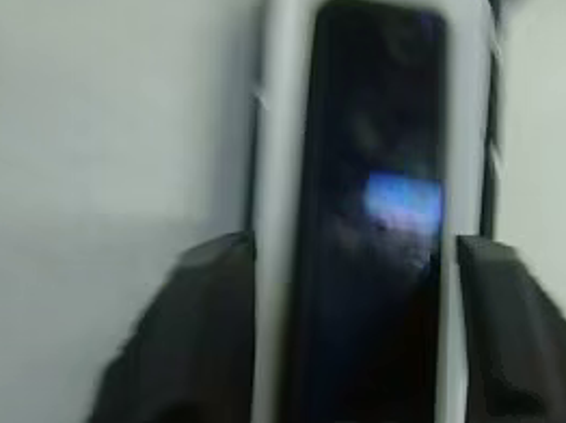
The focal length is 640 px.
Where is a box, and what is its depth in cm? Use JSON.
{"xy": [286, 98], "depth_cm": 12.0}
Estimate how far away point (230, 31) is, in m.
0.140
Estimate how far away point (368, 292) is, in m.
0.117
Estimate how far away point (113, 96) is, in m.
0.134
